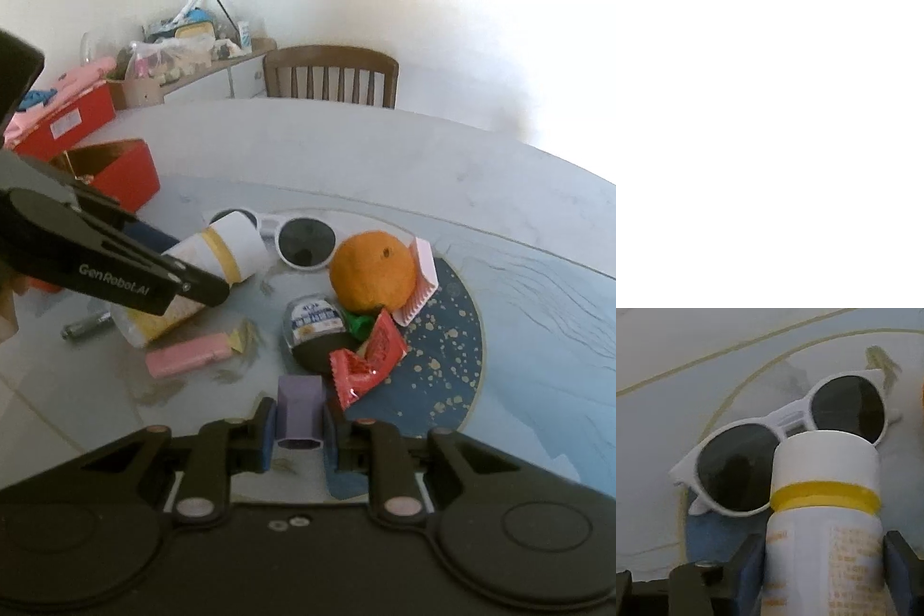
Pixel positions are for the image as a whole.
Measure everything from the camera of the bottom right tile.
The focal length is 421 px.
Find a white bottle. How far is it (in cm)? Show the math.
Pixel: (823, 512)
Edge pixels: (764, 543), (881, 545)
Span in the image = sqrt((881 - 764)**2 + (545 - 543)**2) = 117 px
Actual span ~ 4.0 cm
Depth = focal length * actual span / span in the image = 421 * 4.0 / 117 = 14.4 cm
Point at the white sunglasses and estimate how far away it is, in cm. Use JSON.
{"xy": [739, 467], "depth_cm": 18.9}
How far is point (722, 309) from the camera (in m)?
0.28
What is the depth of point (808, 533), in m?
0.14
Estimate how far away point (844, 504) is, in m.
0.14
